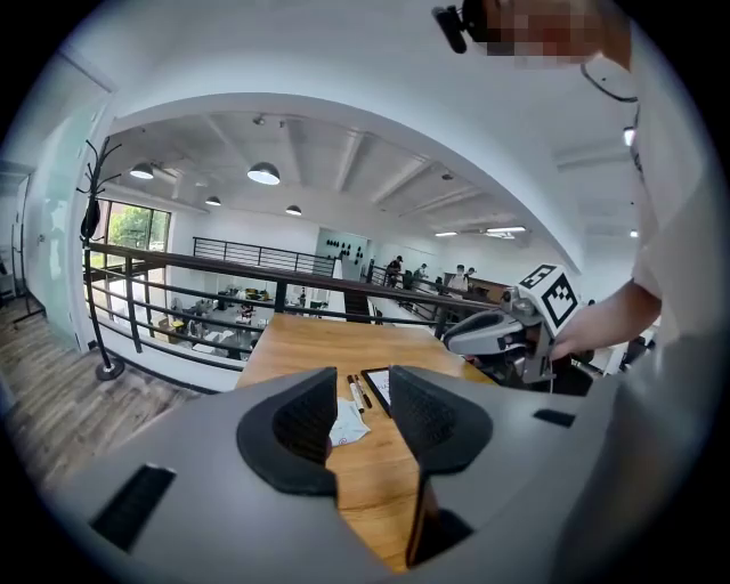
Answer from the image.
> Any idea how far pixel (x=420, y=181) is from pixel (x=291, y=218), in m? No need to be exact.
4.6 m
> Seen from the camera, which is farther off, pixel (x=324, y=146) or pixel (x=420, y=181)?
pixel (x=420, y=181)
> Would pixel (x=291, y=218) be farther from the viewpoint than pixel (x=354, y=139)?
yes
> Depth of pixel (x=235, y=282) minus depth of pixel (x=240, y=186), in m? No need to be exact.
1.2 m
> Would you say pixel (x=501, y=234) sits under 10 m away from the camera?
yes
